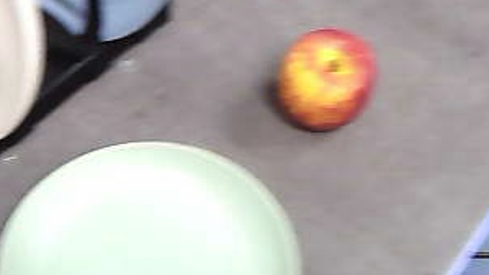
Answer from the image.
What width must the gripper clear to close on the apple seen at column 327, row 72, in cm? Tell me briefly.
The width of the apple seen at column 327, row 72 is 7.1cm.
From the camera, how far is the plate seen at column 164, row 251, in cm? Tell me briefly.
The distance between the lens and the plate seen at column 164, row 251 is 52.2cm.
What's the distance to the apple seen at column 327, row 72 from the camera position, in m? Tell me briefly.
Measured from the camera, the apple seen at column 327, row 72 is 0.555m away.
